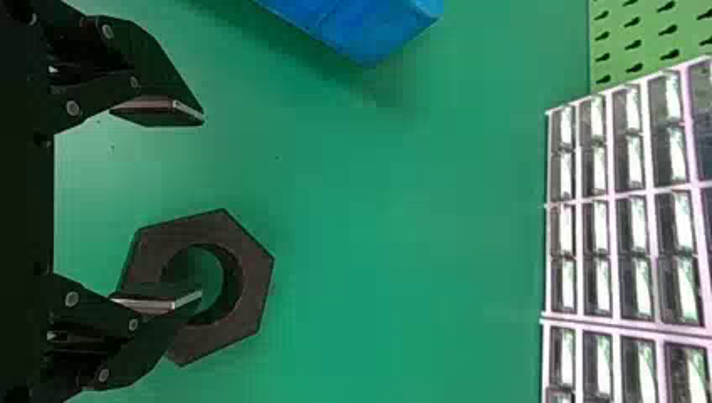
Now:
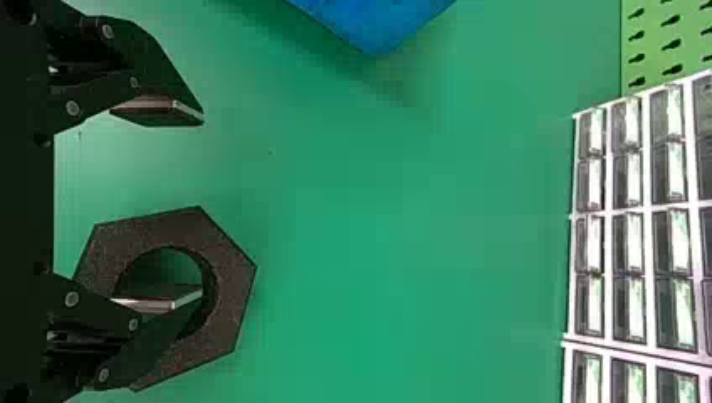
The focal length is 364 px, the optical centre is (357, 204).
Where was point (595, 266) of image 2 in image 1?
[567, 249]
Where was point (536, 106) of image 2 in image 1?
[512, 105]
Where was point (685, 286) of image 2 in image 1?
[643, 263]
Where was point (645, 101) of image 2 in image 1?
[608, 99]
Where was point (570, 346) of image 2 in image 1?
[547, 323]
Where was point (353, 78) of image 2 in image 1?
[346, 86]
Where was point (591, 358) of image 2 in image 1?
[566, 332]
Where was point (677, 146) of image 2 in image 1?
[636, 140]
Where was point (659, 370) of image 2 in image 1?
[622, 338]
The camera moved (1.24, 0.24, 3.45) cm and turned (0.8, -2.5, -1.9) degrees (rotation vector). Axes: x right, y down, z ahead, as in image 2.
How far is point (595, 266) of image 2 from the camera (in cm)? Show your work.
In image 1: (567, 249)
Lens distortion: small
Corrected for the turn = (567, 249) rotated by (-0.8, 2.5, 1.9) degrees = (587, 263)
Parallax in x = 587 − 595 = -8 px, too small to triangulate
Depth ≈ 44.7 cm
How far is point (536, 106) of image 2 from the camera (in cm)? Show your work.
In image 1: (512, 105)
Lens distortion: small
Corrected for the turn = (512, 105) rotated by (-0.8, 2.5, 1.9) degrees = (534, 114)
Parallax in y = 114 − 106 = 8 px, too small to triangulate
Depth ≈ 49.3 cm
